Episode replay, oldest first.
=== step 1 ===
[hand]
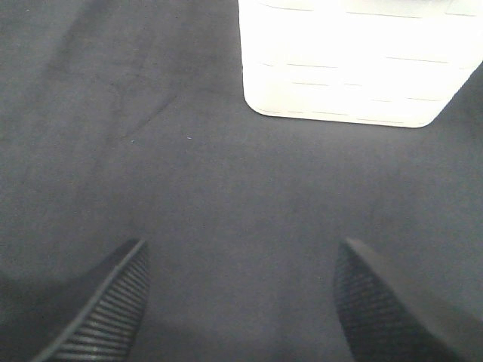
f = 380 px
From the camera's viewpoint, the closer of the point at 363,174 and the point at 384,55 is the point at 384,55.
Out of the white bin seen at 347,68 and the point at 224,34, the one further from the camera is the point at 224,34.
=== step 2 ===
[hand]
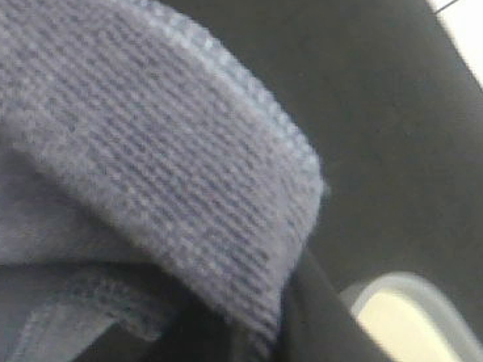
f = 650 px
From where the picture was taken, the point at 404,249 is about 64.6 centimetres away.
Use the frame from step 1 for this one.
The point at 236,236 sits 34.3 centimetres from the camera.
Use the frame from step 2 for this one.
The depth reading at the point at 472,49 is 87.7 centimetres.
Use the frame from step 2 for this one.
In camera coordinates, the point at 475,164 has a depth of 78.7 centimetres.
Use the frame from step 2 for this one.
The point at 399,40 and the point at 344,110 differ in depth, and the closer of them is the point at 344,110.
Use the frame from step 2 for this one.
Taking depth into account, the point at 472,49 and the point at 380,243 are 39.2 centimetres apart.
